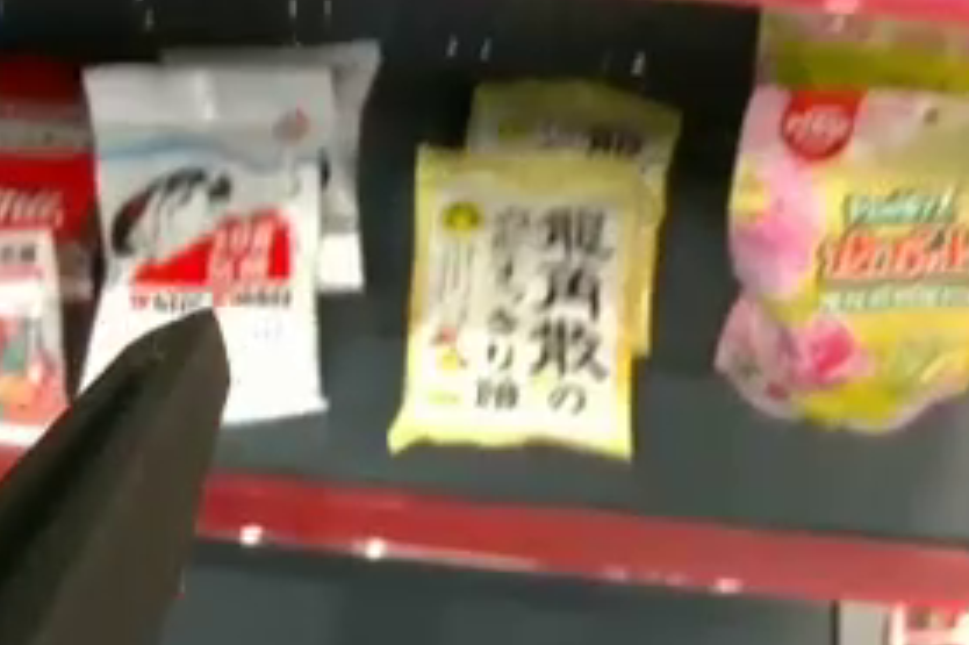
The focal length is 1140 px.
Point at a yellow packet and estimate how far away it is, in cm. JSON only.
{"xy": [524, 214], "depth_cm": 66.3}
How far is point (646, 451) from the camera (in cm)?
64.6
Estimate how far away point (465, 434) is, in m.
0.621
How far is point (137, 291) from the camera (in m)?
0.635
